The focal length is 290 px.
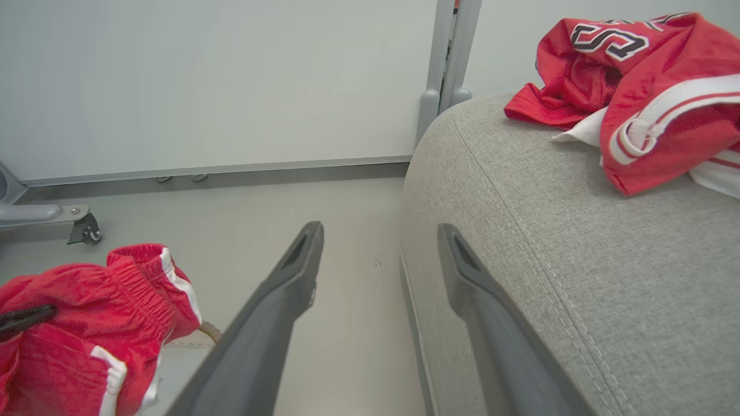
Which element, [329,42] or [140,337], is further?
[329,42]

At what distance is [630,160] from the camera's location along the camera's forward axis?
16.3cm

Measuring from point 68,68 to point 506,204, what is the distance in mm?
740

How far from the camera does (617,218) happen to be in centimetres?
17.9

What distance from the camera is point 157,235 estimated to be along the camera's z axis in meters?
0.613

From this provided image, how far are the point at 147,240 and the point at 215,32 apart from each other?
17.60 inches

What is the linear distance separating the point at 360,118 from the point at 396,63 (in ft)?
0.432

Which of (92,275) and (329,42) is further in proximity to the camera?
(329,42)

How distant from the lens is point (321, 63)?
0.529 m

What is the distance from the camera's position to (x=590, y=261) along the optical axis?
168 mm

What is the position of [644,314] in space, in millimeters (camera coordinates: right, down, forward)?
(142, 55, 143)

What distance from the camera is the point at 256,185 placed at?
723mm

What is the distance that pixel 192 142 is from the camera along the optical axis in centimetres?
60.9

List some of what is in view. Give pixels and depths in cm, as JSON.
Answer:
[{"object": "red jersey", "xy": [608, 50], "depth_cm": 21.1}]

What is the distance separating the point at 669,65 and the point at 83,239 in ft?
2.925

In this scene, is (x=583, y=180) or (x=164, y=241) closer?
(x=583, y=180)

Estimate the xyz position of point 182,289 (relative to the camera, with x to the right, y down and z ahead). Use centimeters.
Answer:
(-15.6, 6.8, 23.4)

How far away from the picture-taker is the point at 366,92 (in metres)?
0.578
